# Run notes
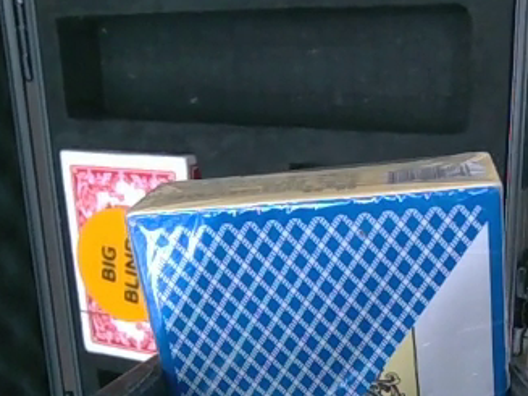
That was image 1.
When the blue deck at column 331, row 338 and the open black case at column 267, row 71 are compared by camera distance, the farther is the open black case.
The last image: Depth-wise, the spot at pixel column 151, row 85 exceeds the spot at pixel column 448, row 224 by 20.4 centimetres.
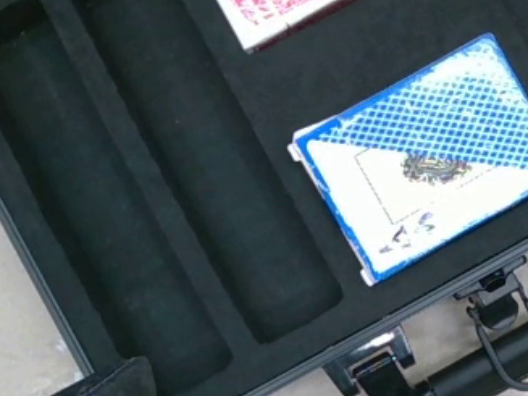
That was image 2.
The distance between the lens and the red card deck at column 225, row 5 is 29.6 centimetres.
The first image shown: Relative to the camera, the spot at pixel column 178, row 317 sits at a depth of 12.6 centimetres.
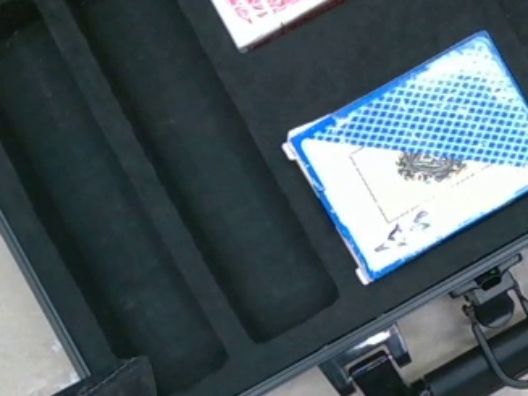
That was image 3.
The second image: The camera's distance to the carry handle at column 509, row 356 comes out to 29.7 centimetres.
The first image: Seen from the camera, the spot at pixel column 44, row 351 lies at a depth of 36.0 centimetres.
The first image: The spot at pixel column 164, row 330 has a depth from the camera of 12.8 centimetres.
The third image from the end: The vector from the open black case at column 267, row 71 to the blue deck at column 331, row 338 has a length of 17.9 centimetres.
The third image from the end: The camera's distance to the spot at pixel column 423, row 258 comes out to 11.5 centimetres.
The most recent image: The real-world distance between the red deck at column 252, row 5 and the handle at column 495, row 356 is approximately 18.3 centimetres.
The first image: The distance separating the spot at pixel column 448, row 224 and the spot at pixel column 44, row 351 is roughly 29.3 centimetres.
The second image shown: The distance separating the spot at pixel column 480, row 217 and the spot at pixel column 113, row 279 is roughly 16.2 centimetres.
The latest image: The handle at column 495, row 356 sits 29.8 centimetres from the camera.
